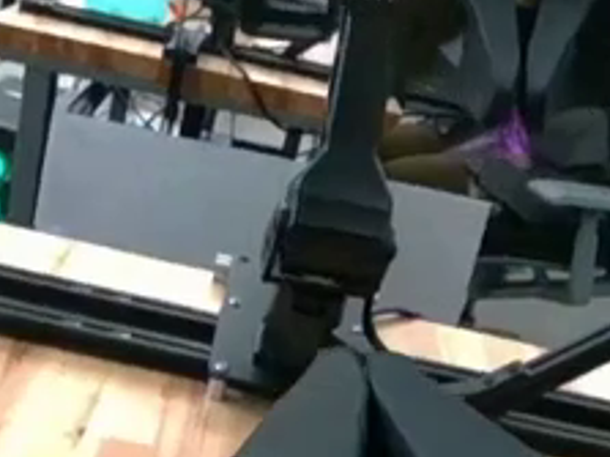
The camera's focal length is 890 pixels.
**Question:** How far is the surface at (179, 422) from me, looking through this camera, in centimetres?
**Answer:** Roughly 60.6 cm

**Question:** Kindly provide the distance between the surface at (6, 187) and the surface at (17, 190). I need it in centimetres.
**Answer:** Roughly 32.9 cm

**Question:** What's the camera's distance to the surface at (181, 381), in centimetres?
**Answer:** Roughly 65.4 cm

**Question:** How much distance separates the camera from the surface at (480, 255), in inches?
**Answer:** Roughly 68.8 in

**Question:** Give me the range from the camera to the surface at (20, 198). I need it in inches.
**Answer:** Roughly 68.8 in

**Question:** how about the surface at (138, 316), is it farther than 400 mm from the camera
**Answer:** Yes

